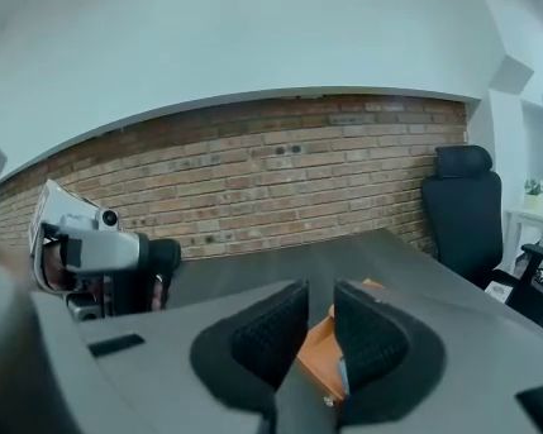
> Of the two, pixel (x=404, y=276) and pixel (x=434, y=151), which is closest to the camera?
Pixel (x=404, y=276)
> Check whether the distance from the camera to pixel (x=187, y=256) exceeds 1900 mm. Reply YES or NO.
NO
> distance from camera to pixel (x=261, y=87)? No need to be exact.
608 mm
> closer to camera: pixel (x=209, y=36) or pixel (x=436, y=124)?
Pixel (x=209, y=36)
